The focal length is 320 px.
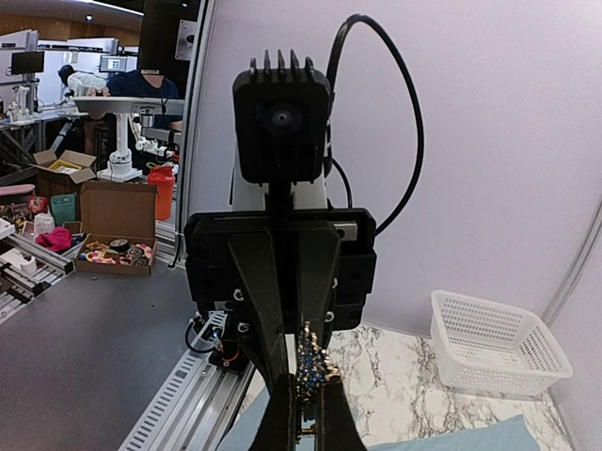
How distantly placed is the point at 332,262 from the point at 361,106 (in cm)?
56.4

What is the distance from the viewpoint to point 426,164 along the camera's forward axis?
2.105 feet

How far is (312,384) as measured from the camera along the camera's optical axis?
82mm

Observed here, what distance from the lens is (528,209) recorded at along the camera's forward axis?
2.039ft

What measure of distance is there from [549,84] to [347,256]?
0.709 metres

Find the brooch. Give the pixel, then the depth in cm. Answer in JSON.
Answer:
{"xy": [313, 367], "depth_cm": 8.8}

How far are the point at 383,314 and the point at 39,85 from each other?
3.711 metres

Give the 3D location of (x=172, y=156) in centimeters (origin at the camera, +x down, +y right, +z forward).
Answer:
(-24.8, -44.9, 113.9)

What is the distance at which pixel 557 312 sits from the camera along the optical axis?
655 mm

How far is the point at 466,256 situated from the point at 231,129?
620 millimetres

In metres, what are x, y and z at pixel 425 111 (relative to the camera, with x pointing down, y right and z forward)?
(-0.229, 0.272, 0.602)

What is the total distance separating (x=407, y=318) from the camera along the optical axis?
783mm

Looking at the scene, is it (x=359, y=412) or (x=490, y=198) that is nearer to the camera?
(x=359, y=412)

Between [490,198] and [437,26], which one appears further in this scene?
[490,198]

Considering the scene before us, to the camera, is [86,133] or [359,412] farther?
[86,133]

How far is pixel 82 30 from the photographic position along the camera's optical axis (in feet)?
12.141

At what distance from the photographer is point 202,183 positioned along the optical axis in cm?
75.4

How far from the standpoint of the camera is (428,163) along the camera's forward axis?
0.639 m
